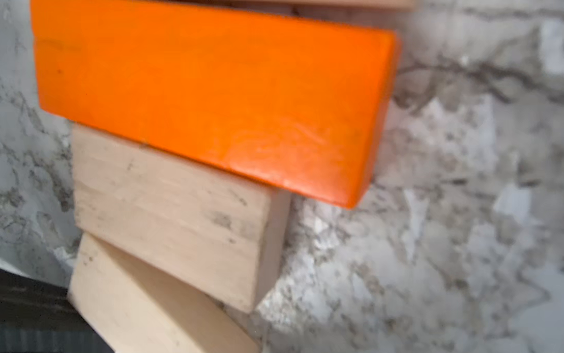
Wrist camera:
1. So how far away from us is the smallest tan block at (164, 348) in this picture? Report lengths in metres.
Around 0.090 metres.
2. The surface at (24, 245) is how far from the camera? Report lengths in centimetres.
Around 13.9 centimetres.
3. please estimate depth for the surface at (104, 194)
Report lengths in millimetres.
Around 88 millimetres.
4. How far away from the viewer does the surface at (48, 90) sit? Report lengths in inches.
Around 3.6 inches.
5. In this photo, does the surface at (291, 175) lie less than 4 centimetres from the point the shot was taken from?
No.
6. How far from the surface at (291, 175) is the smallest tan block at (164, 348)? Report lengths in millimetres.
Around 59 millimetres.
